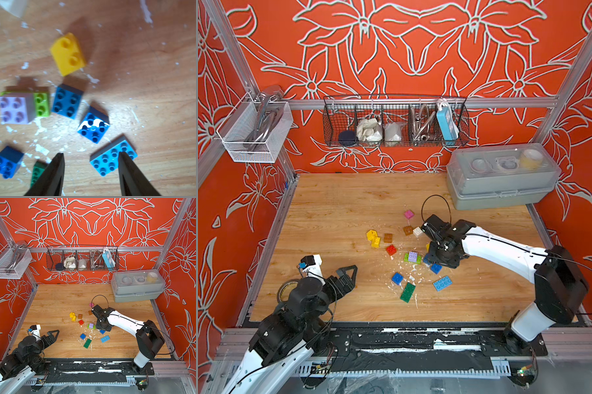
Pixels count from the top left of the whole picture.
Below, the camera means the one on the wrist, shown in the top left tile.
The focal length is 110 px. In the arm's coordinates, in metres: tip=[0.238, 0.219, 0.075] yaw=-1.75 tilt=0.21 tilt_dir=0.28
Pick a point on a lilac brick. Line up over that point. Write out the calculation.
Lilac brick: pixel (14, 107)
Going straight down, the gripper lands at: (95, 128)
Error right in the picture ≈ -0.092 m
Error up in the picture ≈ 0.027 m
Picture right, in the arm's axes = (cos(yaw), sin(yaw)) = (cos(-1.75), sin(-1.75)) = (-0.178, -0.984)
Picture up, in the arm's axes = (-sin(yaw), cos(yaw)) = (0.984, -0.178)
Move = error right × picture right + error up × picture up = -0.092 × (-0.178, -0.984) + 0.027 × (0.984, -0.178) = (0.043, 0.086) m
Target = tip + move = (0.238, 0.219) + (0.043, 0.086) = (0.281, 0.305) m
Distance to move = √(0.043² + 0.086²) = 0.096 m
Lined up to begin with (within 0.02 m)? 0.096 ≥ 0.02, so no
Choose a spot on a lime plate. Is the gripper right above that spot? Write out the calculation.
Lime plate: pixel (41, 104)
Going straight down, the gripper lands at: (95, 128)
Error right in the picture ≈ -0.073 m
Error up in the picture ≈ 0.023 m
Picture right, in the arm's axes = (cos(yaw), sin(yaw)) = (cos(-1.75), sin(-1.75)) = (-0.178, -0.984)
Picture up, in the arm's axes = (-sin(yaw), cos(yaw)) = (0.984, -0.178)
Move = error right × picture right + error up × picture up = -0.073 × (-0.178, -0.984) + 0.023 × (0.984, -0.178) = (0.036, 0.068) m
Target = tip + move = (0.238, 0.219) + (0.036, 0.068) = (0.274, 0.287) m
Distance to move = √(0.036² + 0.068²) = 0.077 m
Lined up (within 0.02 m)? 0.077 ≥ 0.02, so no
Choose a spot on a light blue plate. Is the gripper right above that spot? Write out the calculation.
Light blue plate: pixel (108, 161)
Going straight down, the gripper lands at: (95, 128)
Error right in the picture ≈ 0.020 m
Error up in the picture ≈ -0.056 m
Picture right, in the arm's axes = (cos(yaw), sin(yaw)) = (cos(-1.75), sin(-1.75)) = (-0.178, -0.984)
Picture up, in the arm's axes = (-sin(yaw), cos(yaw)) = (0.984, -0.178)
Move = error right × picture right + error up × picture up = 0.020 × (-0.178, -0.984) + (-0.056) × (0.984, -0.178) = (-0.059, -0.010) m
Target = tip + move = (0.238, 0.219) + (-0.059, -0.010) = (0.179, 0.209) m
Distance to move = √((-0.059)² + (-0.010)²) = 0.060 m
Lined up (within 0.02 m)? 0.060 ≥ 0.02, so no
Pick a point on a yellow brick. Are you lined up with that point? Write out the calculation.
Yellow brick: pixel (68, 54)
Going straight down, the gripper lands at: (95, 128)
Error right in the picture ≈ -0.029 m
Error up in the picture ≈ 0.081 m
Picture right, in the arm's axes = (cos(yaw), sin(yaw)) = (cos(-1.75), sin(-1.75)) = (-0.178, -0.984)
Picture up, in the arm's axes = (-sin(yaw), cos(yaw)) = (0.984, -0.178)
Move = error right × picture right + error up × picture up = -0.029 × (-0.178, -0.984) + 0.081 × (0.984, -0.178) = (0.085, 0.014) m
Target = tip + move = (0.238, 0.219) + (0.085, 0.014) = (0.323, 0.233) m
Distance to move = √(0.085² + 0.014²) = 0.086 m
Lined up (within 0.02 m)? 0.086 ≥ 0.02, so no
